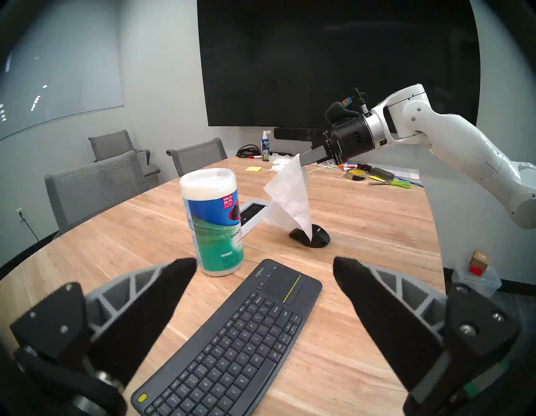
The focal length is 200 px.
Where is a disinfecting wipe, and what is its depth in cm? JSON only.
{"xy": [209, 191], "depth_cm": 34.7}
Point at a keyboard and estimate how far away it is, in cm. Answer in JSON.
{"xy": [220, 374], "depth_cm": 24.6}
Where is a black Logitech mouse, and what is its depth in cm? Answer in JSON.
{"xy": [321, 237], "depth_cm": 50.6}
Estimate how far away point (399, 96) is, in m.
0.33
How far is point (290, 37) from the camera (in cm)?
101.8
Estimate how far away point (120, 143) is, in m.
2.14
